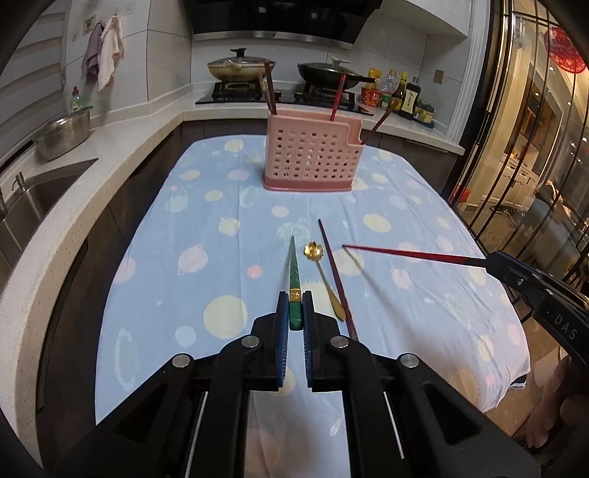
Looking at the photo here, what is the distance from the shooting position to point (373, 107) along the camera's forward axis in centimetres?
110.7

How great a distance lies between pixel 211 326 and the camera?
22.5 centimetres

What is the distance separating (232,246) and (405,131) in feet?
2.930

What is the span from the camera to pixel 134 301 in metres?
0.225

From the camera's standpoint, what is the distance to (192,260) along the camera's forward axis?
285mm

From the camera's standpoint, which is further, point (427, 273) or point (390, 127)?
point (390, 127)

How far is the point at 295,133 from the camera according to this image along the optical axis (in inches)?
13.84

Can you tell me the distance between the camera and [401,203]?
0.462 meters

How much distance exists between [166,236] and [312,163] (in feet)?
0.923

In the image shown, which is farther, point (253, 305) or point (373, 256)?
point (373, 256)

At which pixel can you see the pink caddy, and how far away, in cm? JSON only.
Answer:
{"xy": [312, 158], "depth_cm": 39.2}

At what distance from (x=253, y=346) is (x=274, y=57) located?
55.73 inches

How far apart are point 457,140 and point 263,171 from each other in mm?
1131

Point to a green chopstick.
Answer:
[293, 272]

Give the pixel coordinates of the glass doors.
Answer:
(533, 147)

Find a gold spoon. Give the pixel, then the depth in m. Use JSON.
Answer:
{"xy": [324, 275], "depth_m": 0.298}

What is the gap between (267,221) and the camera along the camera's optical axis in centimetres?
36.0

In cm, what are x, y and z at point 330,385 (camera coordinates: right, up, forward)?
(1.1, -4.7, 6.1)

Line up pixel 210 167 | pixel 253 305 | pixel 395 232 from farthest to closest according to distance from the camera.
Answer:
pixel 210 167 → pixel 395 232 → pixel 253 305

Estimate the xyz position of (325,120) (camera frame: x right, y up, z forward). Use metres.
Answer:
(0.059, 0.231, 0.395)

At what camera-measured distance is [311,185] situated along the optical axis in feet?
1.427
